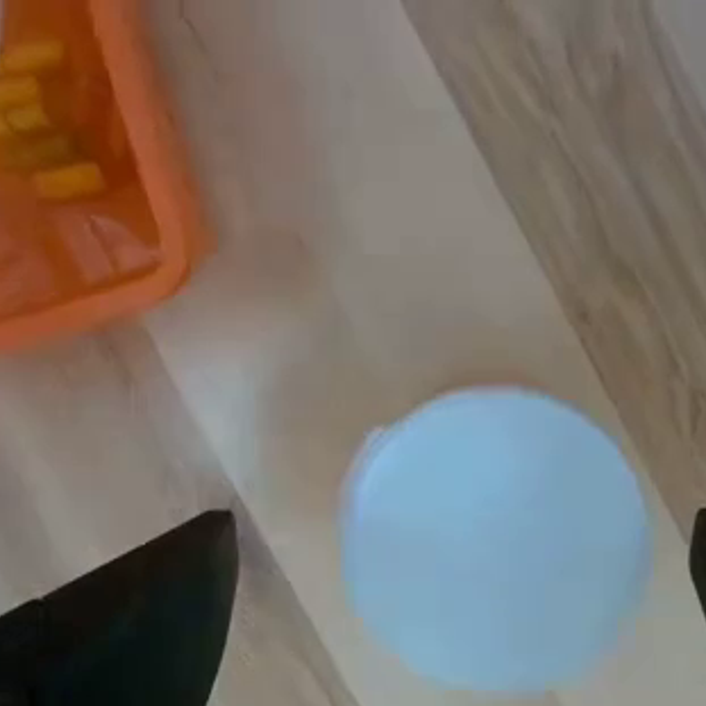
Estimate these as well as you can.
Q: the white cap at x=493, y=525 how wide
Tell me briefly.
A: Edge to edge, the white cap at x=493, y=525 spans 44mm.
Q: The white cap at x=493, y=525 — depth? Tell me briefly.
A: The camera sees the white cap at x=493, y=525 at a depth of 105mm.
